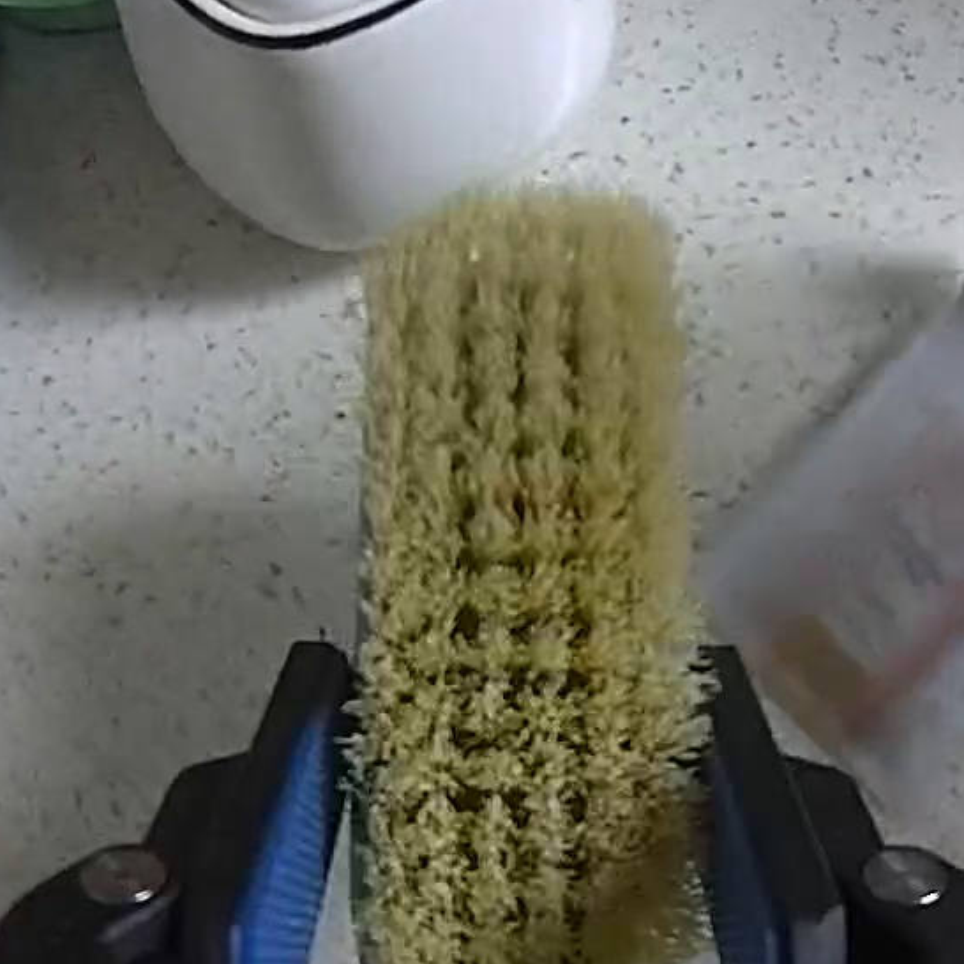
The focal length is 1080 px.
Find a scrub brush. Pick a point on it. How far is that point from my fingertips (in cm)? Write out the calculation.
Where the fingertips would meet: at (503, 669), depth ≈ 13.1 cm
Scrub brush: at (523, 712), depth ≈ 9.6 cm
Ahead = object depth - fingertip depth = 9.6 - 13.1 = -3.5 cm
Right of the fingertips ≈ 0.2 cm
Down from the fingertips ≈ -0.5 cm
Distance = sqrt(ahead^2 + right^2 + down^2) = sqrt((-3.5)^2 + 0.2^2 + (-0.5)^2) = 3.5 cm
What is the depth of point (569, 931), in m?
0.09
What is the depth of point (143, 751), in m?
0.17
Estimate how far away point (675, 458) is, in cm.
10.7
